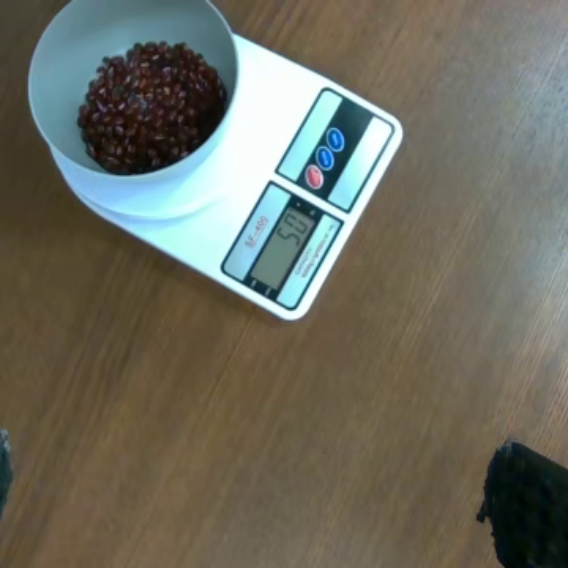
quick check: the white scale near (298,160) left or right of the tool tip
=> Right
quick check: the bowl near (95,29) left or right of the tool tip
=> Left
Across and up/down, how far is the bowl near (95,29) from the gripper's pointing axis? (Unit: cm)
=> Left 9.8 cm / up 7.6 cm
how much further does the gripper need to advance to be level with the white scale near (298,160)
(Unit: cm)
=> 26.8 cm
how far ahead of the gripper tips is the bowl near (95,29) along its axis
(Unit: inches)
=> 10.9 in
